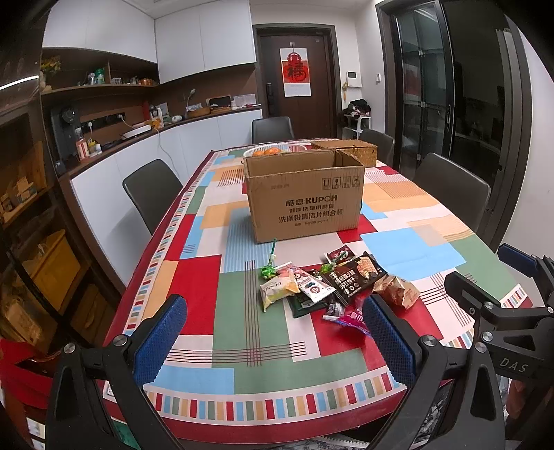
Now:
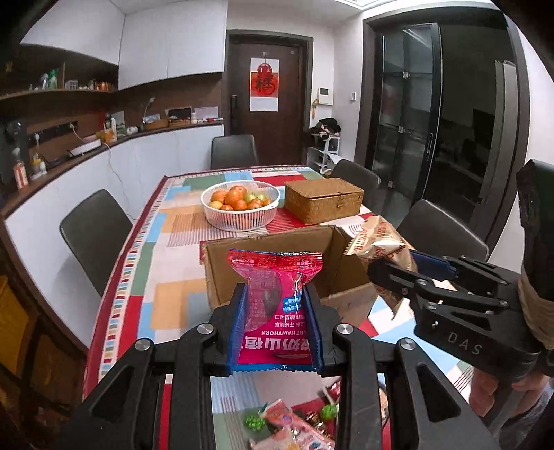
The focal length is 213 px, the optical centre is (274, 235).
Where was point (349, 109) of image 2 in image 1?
[376, 89]
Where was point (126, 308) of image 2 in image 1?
[182, 221]
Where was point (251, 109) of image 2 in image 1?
[286, 95]
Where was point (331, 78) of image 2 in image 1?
[357, 62]
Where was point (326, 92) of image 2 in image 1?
[354, 76]
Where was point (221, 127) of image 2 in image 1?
[259, 111]
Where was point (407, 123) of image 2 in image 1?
[428, 98]
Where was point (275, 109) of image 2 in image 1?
[309, 94]
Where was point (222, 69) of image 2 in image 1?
[254, 60]
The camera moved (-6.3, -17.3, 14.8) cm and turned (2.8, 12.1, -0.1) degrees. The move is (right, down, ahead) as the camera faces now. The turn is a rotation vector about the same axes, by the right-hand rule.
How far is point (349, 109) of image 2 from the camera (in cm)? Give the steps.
Same point in image 1: (376, 89)
Lens distortion: too large to triangulate
Depth ~ 183.8 cm
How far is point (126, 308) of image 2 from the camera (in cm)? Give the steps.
Same point in image 1: (182, 221)
Lens distortion: too large to triangulate
Depth ~ 35.6 cm
